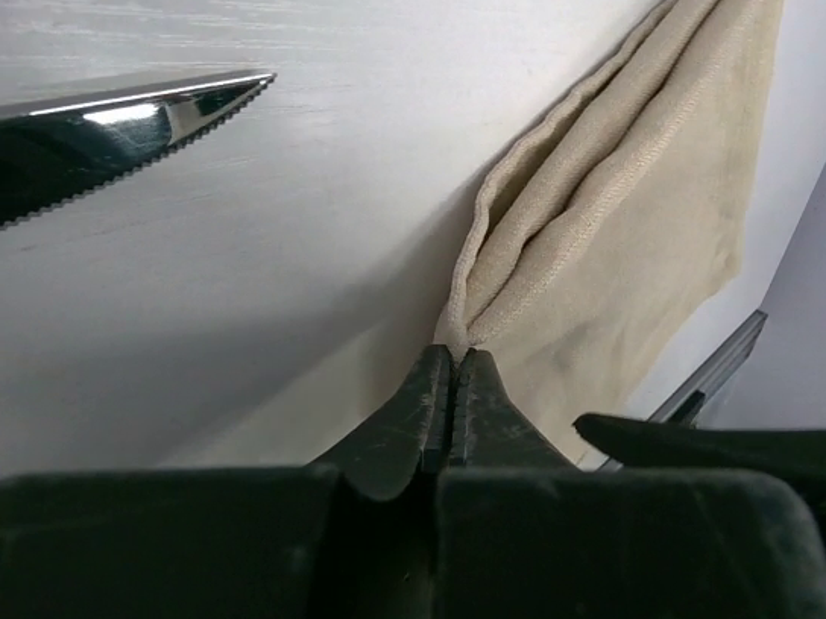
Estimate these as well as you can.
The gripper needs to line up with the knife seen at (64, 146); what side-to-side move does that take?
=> Approximately 0.053 m to the left.
